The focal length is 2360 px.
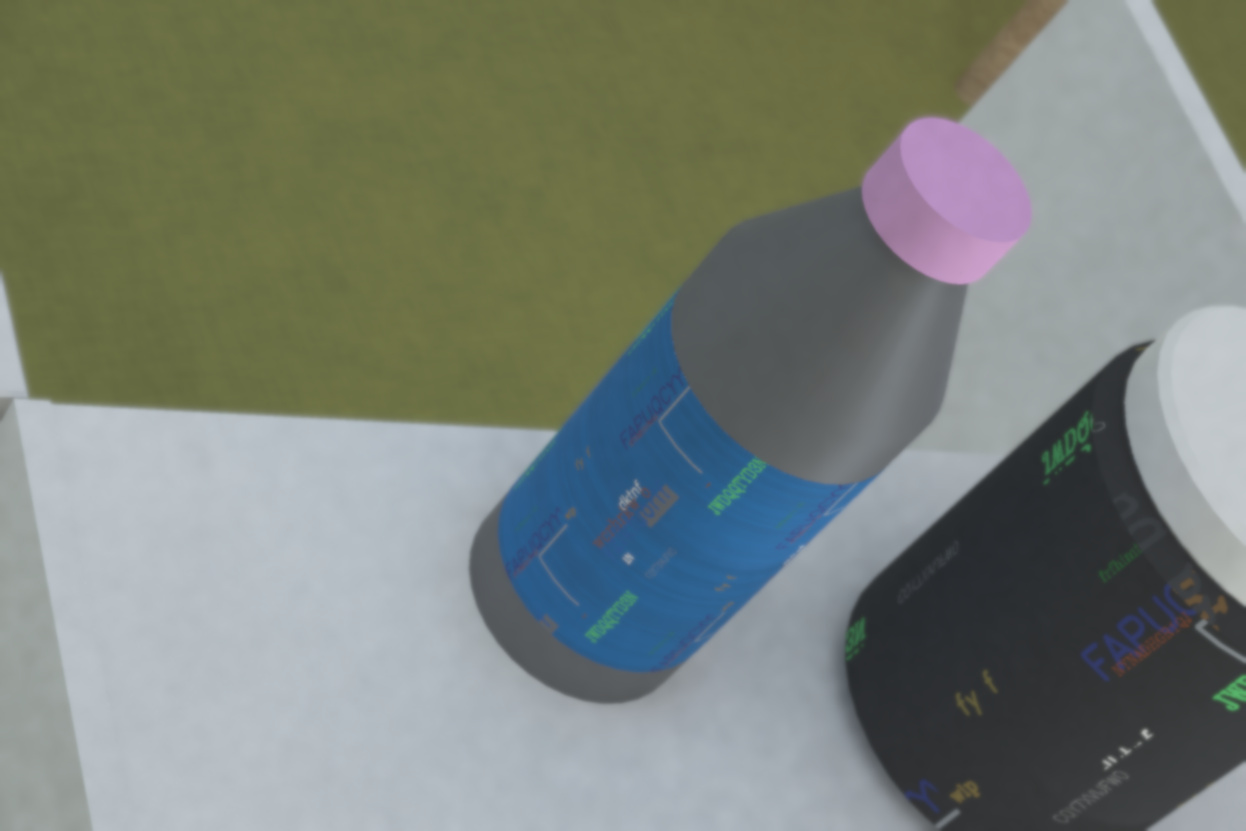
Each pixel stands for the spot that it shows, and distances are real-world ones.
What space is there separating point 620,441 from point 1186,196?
394 mm

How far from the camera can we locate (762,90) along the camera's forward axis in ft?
6.01

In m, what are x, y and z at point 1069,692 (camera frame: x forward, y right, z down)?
(0.517, 0.098, 0.061)

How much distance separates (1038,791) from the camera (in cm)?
53.8

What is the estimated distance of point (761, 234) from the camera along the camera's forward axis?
0.47 m

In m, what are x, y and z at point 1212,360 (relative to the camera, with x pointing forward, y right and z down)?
(0.511, 0.127, -0.012)

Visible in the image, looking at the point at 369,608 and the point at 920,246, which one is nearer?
the point at 920,246

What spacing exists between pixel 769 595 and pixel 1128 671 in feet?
0.34

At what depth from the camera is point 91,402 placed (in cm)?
133.7

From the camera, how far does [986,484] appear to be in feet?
1.80

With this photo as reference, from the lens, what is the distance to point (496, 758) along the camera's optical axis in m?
0.51

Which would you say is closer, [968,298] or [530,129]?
[968,298]

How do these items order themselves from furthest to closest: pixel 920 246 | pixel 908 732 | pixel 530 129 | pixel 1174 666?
pixel 530 129, pixel 908 732, pixel 1174 666, pixel 920 246

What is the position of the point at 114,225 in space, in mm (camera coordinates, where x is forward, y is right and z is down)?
(1422, -306, -114)

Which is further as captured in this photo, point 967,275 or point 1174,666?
point 1174,666

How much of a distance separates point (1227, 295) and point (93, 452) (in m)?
0.44

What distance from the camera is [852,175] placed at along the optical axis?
1.83m

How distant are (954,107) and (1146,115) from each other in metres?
1.13

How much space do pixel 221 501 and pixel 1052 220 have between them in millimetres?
444

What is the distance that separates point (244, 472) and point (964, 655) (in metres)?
0.17

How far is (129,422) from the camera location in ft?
1.69

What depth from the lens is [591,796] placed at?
1.701 ft

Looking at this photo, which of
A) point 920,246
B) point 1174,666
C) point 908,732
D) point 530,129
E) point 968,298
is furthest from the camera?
point 530,129
